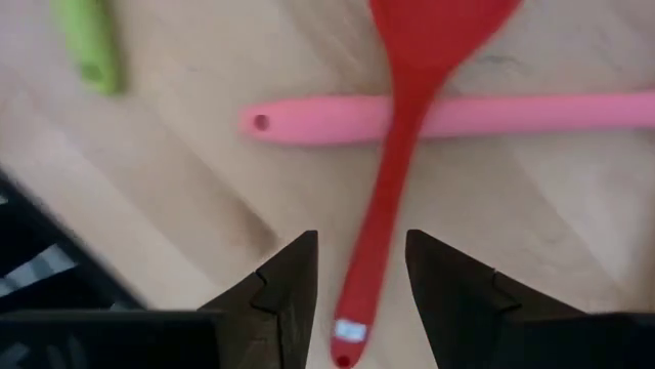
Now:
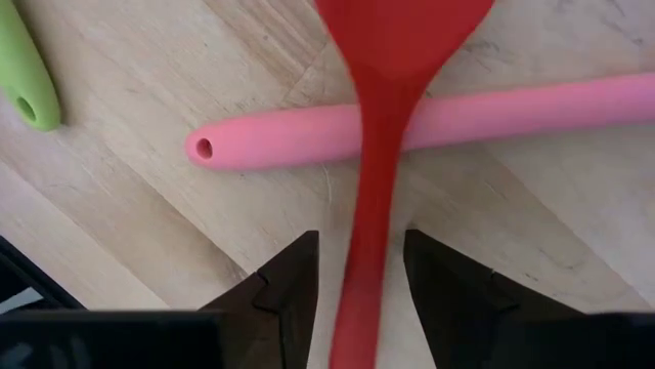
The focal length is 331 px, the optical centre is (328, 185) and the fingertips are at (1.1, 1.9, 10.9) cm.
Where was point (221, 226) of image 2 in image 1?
[261, 195]
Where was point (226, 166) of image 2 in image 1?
[278, 140]
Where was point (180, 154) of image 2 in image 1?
[231, 127]
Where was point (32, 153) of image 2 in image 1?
[84, 116]
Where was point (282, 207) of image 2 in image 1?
[318, 182]
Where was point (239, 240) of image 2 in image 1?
[277, 209]
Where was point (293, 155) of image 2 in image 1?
[339, 134]
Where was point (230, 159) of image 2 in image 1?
[283, 134]
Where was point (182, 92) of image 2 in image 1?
[242, 74]
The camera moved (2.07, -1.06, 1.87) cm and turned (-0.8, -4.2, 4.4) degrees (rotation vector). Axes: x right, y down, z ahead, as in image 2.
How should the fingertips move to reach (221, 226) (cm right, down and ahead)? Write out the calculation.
Same point in image 1: (261, 195)
Lens distortion: small
Without the rotation = (261, 195) rotated by (0.8, 4.2, -4.4) degrees = (287, 194)
Shift in x = 287 − 221 = 66 px
Pixels from centre = 287 − 328 = -41 px
Depth = (focal length × move right − pixels from centre × move ahead) / shift = (331 × 2.07 − (-41) × 1.87) / 66 = (685.17 − (-76.67)) / 66 = 761.84 / 66 = 11.5 cm
Right of the camera = (x − centre x) × depth / focal length = (221 − 328) × 11.5 / 331 = -3.7 cm
Down from the camera = (y − centre y) × depth / focal length = (226 − 185) × 11.5 / 331 = 1.4 cm
Offset = (right, down, depth) − fingertips = (-3.7, 1.4, 11.5) − (1.1, 1.9, 10.9) = (-4.8, -0.5, 0.6) cm
If I closed now, would that point be between the fingertips? maybe
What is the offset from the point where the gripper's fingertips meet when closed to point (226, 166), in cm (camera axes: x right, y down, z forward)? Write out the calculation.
Same point in image 1: (278, 140)
Lens distortion: small
Without the rotation = (278, 140) rotated by (0.8, 4.2, -4.4) degrees = (299, 139)
Shift in x = 299 − 226 = 73 px
Pixels from centre = 299 − 328 = -29 px
Depth = (focal length × move right − pixels from centre × move ahead) / shift = (331 × 2.07 − (-29) × 1.87) / 73 = (685.17 − (-54.23)) / 73 = 739.4 / 73 = 10.1 cm
Right of the camera = (x − centre x) × depth / focal length = (226 − 328) × 10.1 / 331 = -3.1 cm
Down from the camera = (y − centre y) × depth / focal length = (166 − 185) × 10.1 / 331 = -0.6 cm
Offset = (right, down, depth) − fingertips = (-3.1, -0.6, 10.1) − (1.1, 1.9, 10.9) = (-4.2, -2.5, -0.8) cm
If I closed now, would that point be between the fingertips? no
